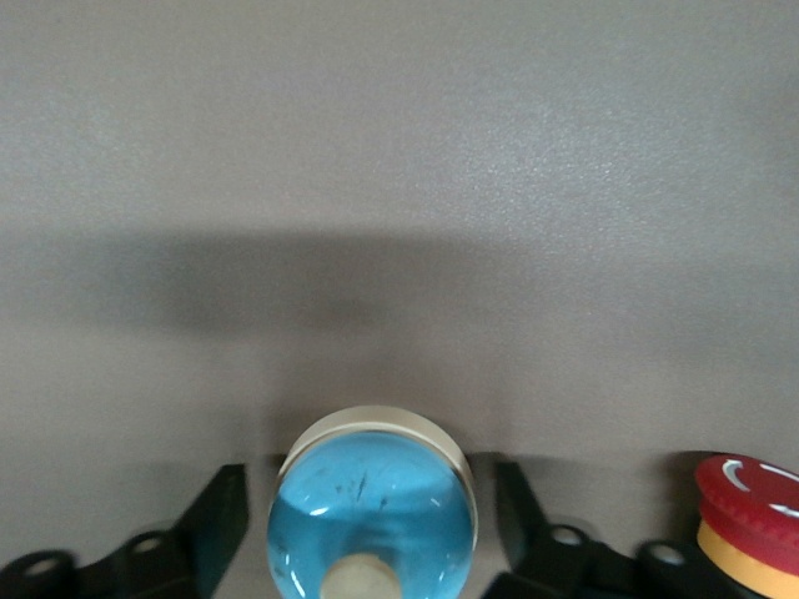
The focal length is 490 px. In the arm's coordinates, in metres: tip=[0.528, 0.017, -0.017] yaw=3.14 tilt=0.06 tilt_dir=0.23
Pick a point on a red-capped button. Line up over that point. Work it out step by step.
Red-capped button: at (750, 504)
Spot straight below the gripper: (370, 477)
Error right in the picture ~ 0.100 m
Error up in the picture ~ 0.014 m (as if seen from straight overhead; perspective puts the point's pixel below the landing spot)
Picture right, in the arm's axes = (cos(yaw), sin(yaw)) = (cos(3.14), sin(3.14)) = (-1.000, 0.002)
Picture up, in the arm's axes = (-sin(yaw), cos(yaw)) = (-0.002, -1.000)
Move = error right * picture right + error up * picture up = 0.100 * (-1.000, 0.002) + 0.014 * (-0.002, -1.000) = (-0.100, -0.014) m
Target = tip + move = (0.528, 0.017) + (-0.100, -0.014) = (0.428, 0.003) m
Length of the move = sqrt((-0.100)**2 + (-0.014)**2) = 0.101 m
Lined up to begin with (within 0.02 m)? 0.101 >= 0.02, so no
